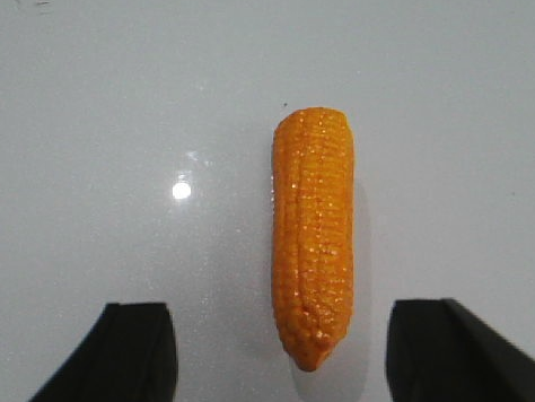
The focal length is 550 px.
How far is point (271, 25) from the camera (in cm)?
38.7
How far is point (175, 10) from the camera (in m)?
0.397
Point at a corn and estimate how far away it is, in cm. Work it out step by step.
Pixel: (314, 139)
Endpoints: (312, 371), (314, 107)
Size in pixels = √((314 − 312)² + (371 − 107)²) = 264 px
Actual size ≈ 13.2 cm
Distance = focal length × actual size / size in pixels = 550 × 13.2 / 264 = 27.5 cm
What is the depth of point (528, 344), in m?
0.270
